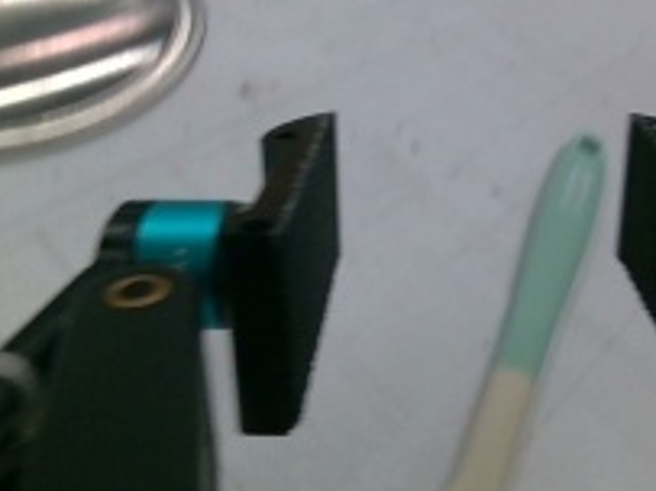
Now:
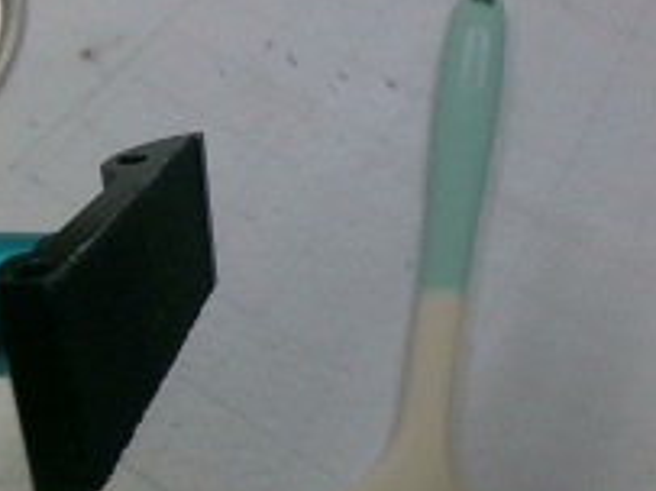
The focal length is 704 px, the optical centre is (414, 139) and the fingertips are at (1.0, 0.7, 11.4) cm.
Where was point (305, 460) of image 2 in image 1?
[359, 486]
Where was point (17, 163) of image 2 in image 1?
[167, 155]
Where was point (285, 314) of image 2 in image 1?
[369, 351]
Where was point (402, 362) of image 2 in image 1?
[466, 425]
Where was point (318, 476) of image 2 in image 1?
out of view
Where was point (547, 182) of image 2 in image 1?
[621, 314]
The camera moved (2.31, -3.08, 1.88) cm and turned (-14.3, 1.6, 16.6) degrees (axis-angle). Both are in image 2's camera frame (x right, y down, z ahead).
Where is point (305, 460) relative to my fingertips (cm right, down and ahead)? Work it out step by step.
Match in image 1: (359, 486)
Lens distortion: small
Corrected for the turn = (359, 486) rotated by (14.3, -1.6, -16.6) degrees = (414, 294)
Parallax in y = 294 − 460 = -166 px
Pixels from centre = 294 − 139 = 155 px
Depth = (focal length × move down − pixels from centre × move ahead) / parallax = (704 × (-3.08) − 155 × 1.88) / (-166) = (-2168.32 − 291.4) / (-166) = -2459.72 / (-166) = 14.8 cm
Right of the camera = (x − centre x) × depth / focal length = (305 − 414) × 14.8 / 704 = -2.3 cm
Down from the camera = (y − centre y) × depth / focal length = (460 − 139) × 14.8 / 704 = 6.7 cm
Offset = (right, down, depth) − fingertips = (-2.3, 6.7, 14.8) − (1.0, 0.7, 11.4) = (-3.3, 6.0, 3.4) cm
Between the fingers? no
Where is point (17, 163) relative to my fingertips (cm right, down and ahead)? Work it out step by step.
Match in image 1: (167, 155)
Lens distortion: small
Corrected for the turn = (167, 155) rotated by (14.3, -1.6, -16.6) degrees = (131, 54)
Parallax in x = 131 − 17 = 114 px
Pixels from centre = 131 − 414 = -283 px
Depth = (focal length × move right − pixels from centre × move ahead) / parallax = (704 × 2.31 − (-283) × 1.88) / 114 = (1626.24 − (-532.04)) / 114 = 2158.28 / 114 = 18.9 cm
Right of the camera = (x − centre x) × depth / focal length = (17 − 414) × 18.9 / 704 = -10.7 cm
Down from the camera = (y − centre y) × depth / focal length = (163 − 139) × 18.9 / 704 = 0.6 cm
Offset = (right, down, depth) − fingertips = (-10.7, 0.6, 18.9) − (1.0, 0.7, 11.4) = (-11.7, -0.1, 7.5) cm
Between the fingers? no
